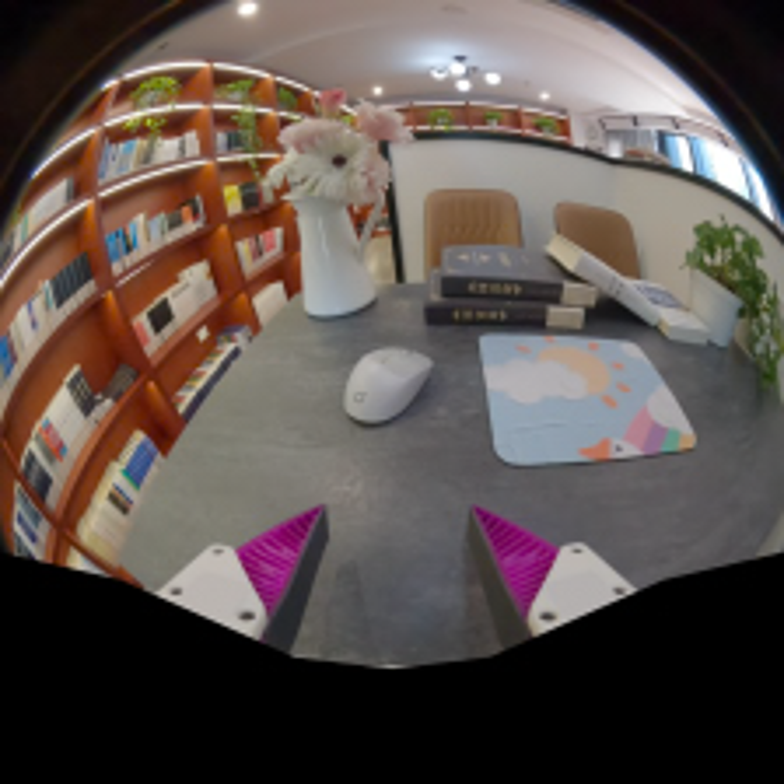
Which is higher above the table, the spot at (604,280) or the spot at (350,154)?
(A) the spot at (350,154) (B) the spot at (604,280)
A

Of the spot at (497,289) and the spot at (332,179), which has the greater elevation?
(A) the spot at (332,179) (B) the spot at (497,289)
A

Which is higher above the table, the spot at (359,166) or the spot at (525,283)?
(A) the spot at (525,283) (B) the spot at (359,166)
B

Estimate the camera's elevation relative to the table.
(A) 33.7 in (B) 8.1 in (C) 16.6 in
B

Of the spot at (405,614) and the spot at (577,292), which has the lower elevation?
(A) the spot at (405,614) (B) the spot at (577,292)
A

